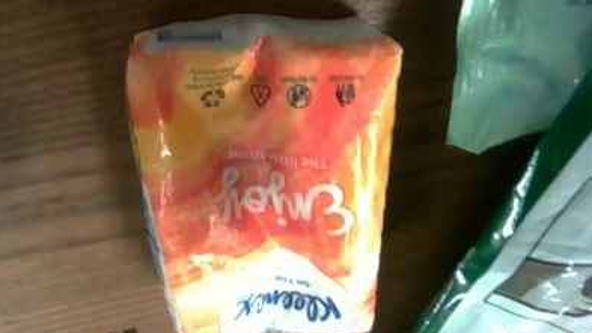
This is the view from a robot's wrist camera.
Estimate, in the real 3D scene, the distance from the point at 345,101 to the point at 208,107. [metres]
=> 0.025m
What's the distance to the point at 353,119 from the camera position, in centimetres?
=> 9.1cm
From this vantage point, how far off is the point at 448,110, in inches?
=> 5.0in
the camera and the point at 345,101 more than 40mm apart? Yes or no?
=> yes
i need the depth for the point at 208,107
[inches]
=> 3.5in
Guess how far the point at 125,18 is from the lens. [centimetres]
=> 10.3cm
